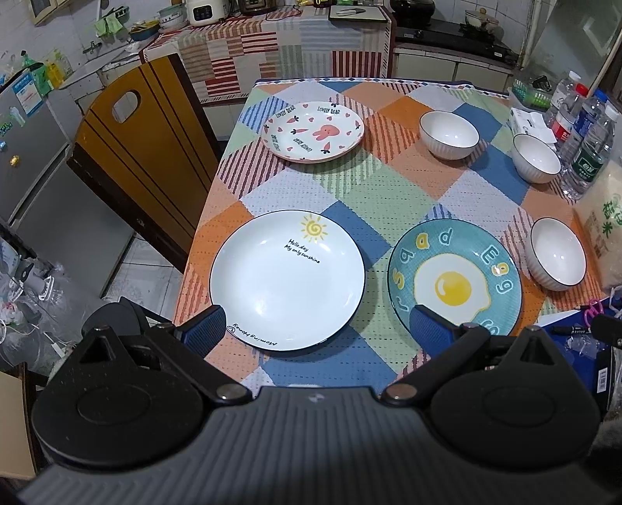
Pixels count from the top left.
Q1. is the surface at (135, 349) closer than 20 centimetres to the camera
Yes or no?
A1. Yes.

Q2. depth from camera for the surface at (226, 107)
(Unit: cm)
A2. Somewhere near 150.8 centimetres.

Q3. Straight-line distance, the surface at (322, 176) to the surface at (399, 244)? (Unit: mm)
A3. 194 millimetres

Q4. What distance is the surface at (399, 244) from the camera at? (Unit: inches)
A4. 14.8 inches from the camera.

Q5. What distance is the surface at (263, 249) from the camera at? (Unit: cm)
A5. The depth is 41.3 centimetres.

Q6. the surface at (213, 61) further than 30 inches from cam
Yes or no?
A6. Yes.

